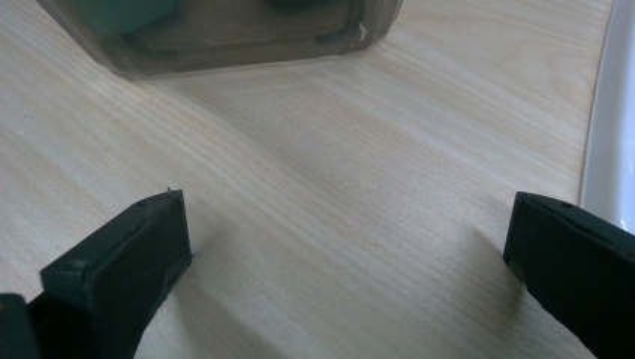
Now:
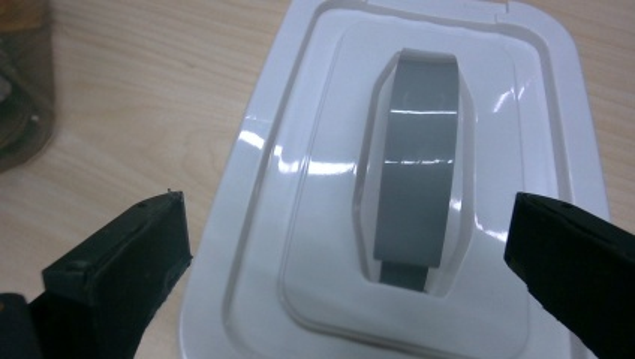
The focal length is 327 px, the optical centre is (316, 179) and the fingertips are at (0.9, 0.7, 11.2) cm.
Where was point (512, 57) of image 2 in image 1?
out of view
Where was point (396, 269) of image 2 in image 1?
out of view
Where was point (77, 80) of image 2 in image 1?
out of view
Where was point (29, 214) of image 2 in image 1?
[373, 106]
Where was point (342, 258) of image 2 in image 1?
out of view
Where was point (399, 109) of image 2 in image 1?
out of view
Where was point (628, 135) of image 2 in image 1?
out of view
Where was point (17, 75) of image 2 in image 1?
out of view
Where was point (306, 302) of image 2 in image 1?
out of view
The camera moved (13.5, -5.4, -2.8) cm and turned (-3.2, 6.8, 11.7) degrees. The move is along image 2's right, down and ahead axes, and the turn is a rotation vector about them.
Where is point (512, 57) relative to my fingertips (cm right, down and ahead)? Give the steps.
In image 1: out of view, so can't triangulate
Estimated depth ~ 18.8 cm
Right of the camera ~ 11.4 cm
Down from the camera ~ -7.1 cm
From the fingertips = (right, down, depth) - fingertips = (11.4, -7.1, 18.8) - (0.9, 0.7, 11.2) = (10.5, -7.8, 7.6) cm
Between the fingers? no
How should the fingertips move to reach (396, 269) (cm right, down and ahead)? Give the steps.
In image 1: out of view, so can't triangulate
Estimated depth ~ 13.2 cm
Right of the camera = (x - centre x) * depth / focal length = (396 - 316) * 13.2 / 327 = 3.2 cm
Down from the camera = (y - centre y) * depth / focal length = (269 - 179) * 13.2 / 327 = 3.6 cm
From the fingertips = (right, down, depth) - fingertips = (3.2, 3.6, 13.2) - (0.9, 0.7, 11.2) = (2.3, 2.9, 2.0) cm
Between the fingers? no
